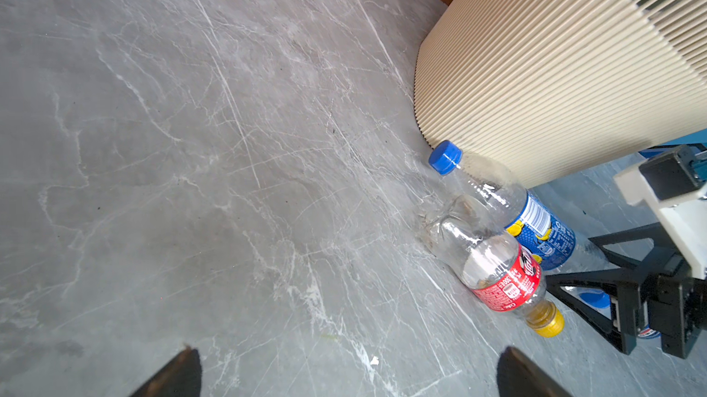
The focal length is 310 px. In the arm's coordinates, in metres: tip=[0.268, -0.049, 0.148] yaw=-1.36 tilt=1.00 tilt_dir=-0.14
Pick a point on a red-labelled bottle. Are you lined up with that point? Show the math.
Red-labelled bottle: pixel (503, 283)
Spot straight below the gripper: (248, 358)
Error right in the image ≈ 0.196 m
Error up in the image ≈ 0.052 m
Image right, in the arm's axes = (cos(yaw), sin(yaw)) = (cos(-1.36), sin(-1.36)) = (0.209, -0.978)
Image up, in the arm's axes = (-sin(yaw), cos(yaw)) = (0.978, 0.209)
Move = error right × image right + error up × image up = 0.196 × (0.209, -0.978) + 0.052 × (0.978, 0.209) = (0.092, -0.181) m
Goal = tip + move = (0.268, -0.049) + (0.092, -0.181) = (0.360, -0.230) m
Length of the move = √(0.092² + (-0.181)²) = 0.203 m
Lined up (within 0.02 m)? 0.203 ≥ 0.02, so no
